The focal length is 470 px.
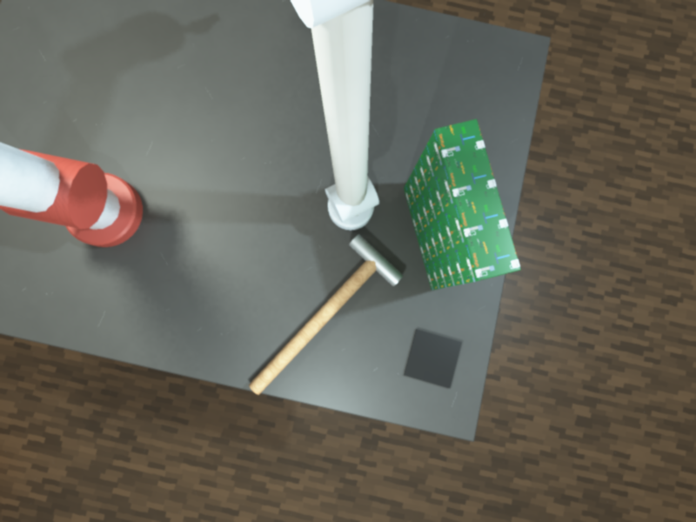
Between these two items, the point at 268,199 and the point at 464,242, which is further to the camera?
the point at 268,199

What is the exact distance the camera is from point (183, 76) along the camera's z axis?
0.887 m

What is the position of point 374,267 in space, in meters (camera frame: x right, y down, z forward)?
(0.047, 0.012, 0.833)

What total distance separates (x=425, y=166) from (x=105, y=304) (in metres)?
0.614

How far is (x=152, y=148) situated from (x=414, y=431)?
134.8cm

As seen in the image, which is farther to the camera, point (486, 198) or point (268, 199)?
point (268, 199)

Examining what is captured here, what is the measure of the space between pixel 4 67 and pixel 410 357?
93.4cm

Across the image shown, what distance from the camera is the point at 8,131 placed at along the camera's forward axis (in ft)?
2.852

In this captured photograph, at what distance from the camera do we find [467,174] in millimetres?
579

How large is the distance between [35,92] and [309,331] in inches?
26.99

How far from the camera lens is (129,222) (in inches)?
32.32

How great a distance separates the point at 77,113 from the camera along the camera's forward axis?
0.875m

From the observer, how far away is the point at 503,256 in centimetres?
57.0

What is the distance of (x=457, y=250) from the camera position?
0.624 m

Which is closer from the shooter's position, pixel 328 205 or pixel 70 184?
pixel 70 184

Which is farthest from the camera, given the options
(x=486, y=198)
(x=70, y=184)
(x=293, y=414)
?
(x=293, y=414)

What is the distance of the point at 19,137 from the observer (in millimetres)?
869

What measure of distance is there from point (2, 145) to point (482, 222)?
0.585 m

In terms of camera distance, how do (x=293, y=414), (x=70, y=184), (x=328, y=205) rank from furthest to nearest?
(x=293, y=414)
(x=328, y=205)
(x=70, y=184)

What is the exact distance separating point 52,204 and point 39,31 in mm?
467

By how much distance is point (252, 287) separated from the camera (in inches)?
33.39

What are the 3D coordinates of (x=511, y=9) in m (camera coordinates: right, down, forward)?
(0.668, -1.031, 1.906)

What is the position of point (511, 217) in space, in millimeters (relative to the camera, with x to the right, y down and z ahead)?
(307, -81, 871)
